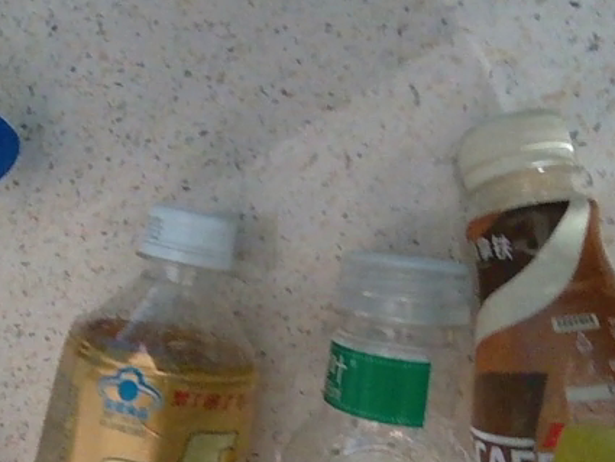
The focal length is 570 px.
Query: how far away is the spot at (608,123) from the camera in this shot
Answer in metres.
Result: It's roughly 0.194 m from the lens.
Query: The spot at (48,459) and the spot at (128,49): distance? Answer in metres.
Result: About 0.156 m, straight-line.
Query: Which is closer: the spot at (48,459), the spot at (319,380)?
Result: The spot at (48,459) is closest.
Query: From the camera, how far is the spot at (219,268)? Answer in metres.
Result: Roughly 0.181 m from the viewpoint.
